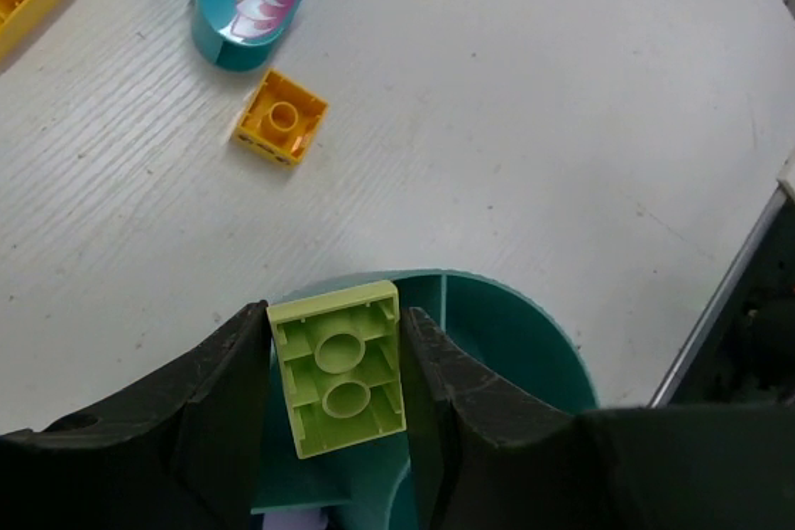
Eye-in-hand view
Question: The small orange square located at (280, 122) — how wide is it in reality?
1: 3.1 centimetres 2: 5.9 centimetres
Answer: 1

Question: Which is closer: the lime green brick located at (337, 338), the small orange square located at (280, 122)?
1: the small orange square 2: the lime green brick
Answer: 2

